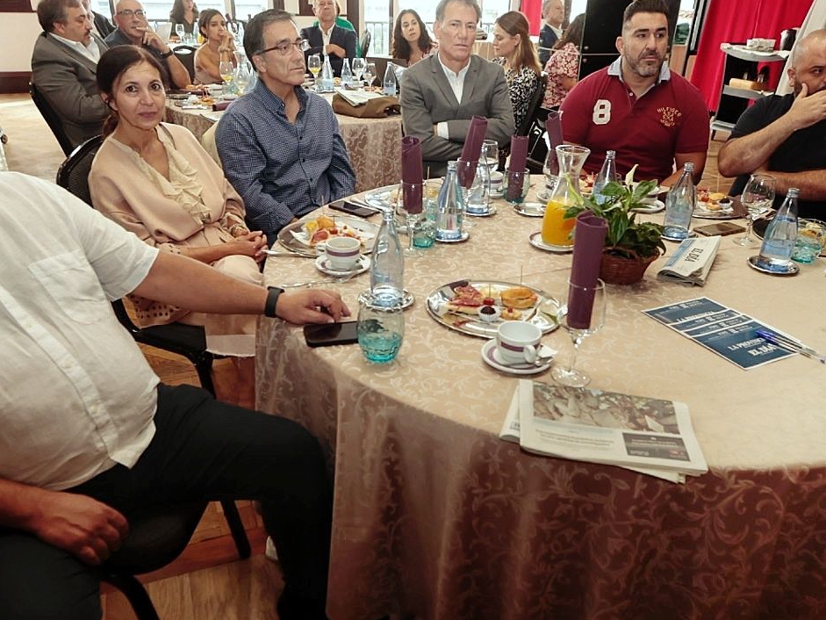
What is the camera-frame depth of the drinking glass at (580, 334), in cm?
135.4
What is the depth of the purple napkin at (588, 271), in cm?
132.8
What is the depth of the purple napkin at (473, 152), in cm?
219.1
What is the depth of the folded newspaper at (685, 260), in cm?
177.4
